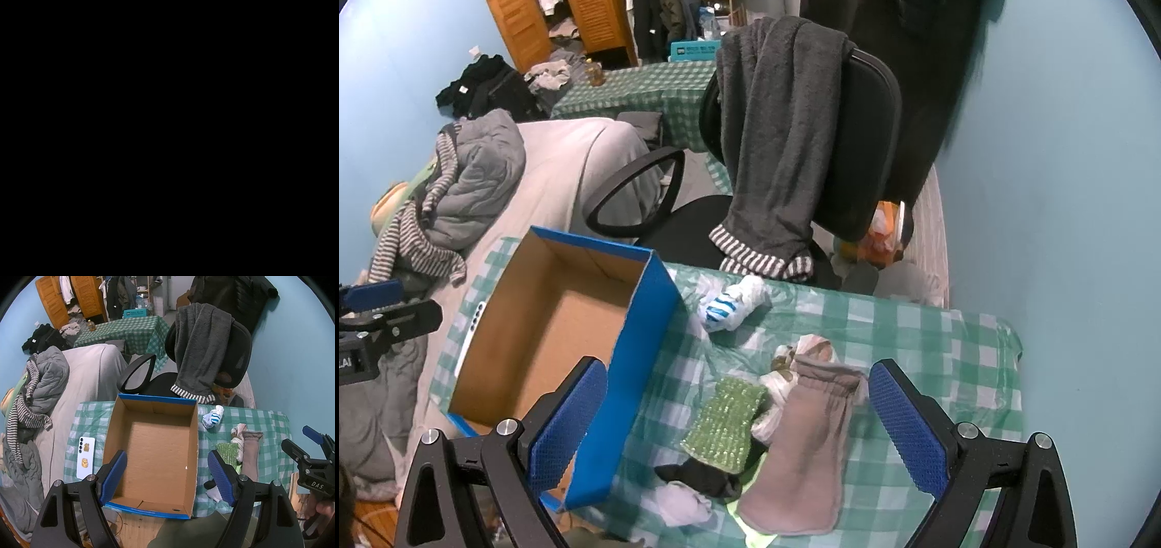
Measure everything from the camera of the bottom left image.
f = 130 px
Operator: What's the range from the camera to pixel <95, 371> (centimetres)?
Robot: Roughly 85.6 centimetres
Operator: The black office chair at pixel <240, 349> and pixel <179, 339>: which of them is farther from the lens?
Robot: Pixel <179, 339>
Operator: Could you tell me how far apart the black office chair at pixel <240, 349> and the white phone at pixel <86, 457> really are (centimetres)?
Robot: Roughly 77.6 centimetres
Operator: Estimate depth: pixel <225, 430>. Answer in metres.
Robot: Roughly 0.419 metres
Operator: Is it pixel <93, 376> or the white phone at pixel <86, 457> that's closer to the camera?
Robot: The white phone at pixel <86, 457>
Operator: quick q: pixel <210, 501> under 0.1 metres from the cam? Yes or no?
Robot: No
